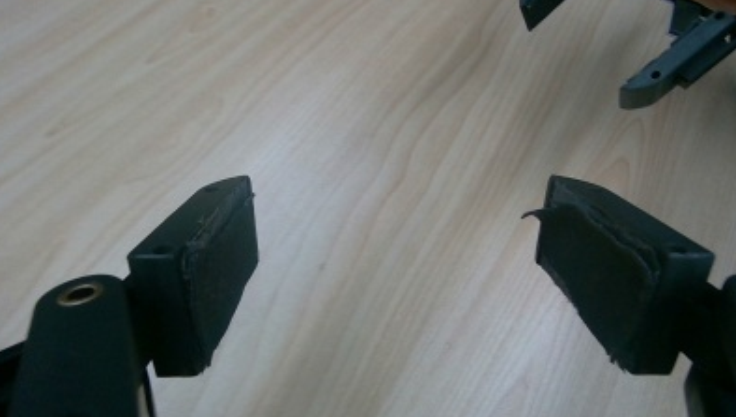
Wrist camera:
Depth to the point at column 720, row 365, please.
6.3 centimetres
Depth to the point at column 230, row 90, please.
26.5 centimetres
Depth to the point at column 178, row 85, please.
26.4 centimetres
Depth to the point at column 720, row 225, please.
24.0 centimetres
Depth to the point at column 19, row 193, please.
22.4 centimetres
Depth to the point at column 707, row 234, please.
23.7 centimetres
